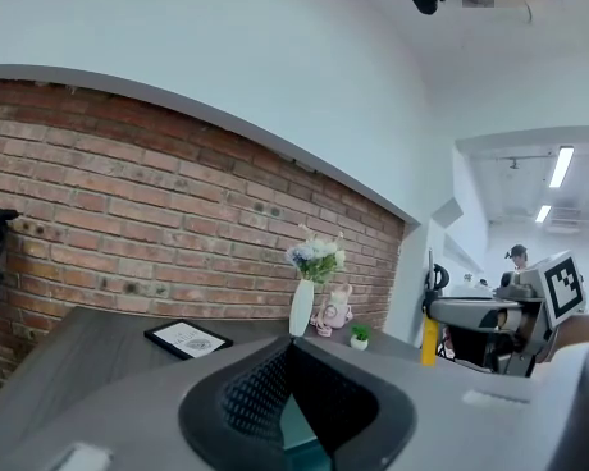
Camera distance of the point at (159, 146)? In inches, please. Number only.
19.9
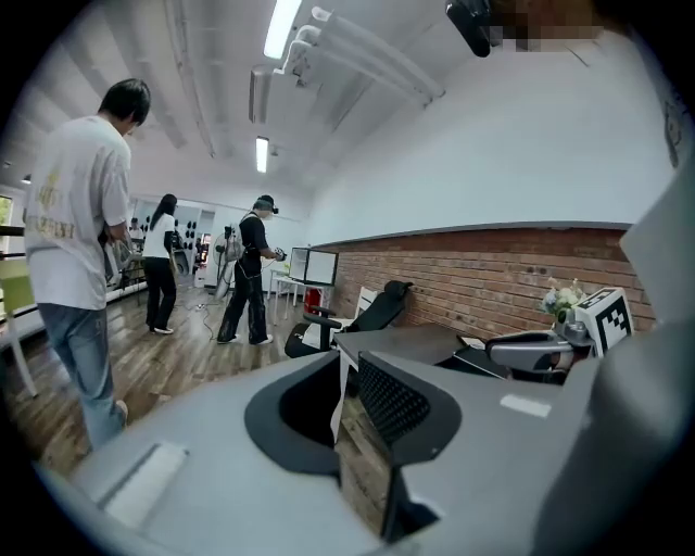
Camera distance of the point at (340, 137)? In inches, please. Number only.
82.7
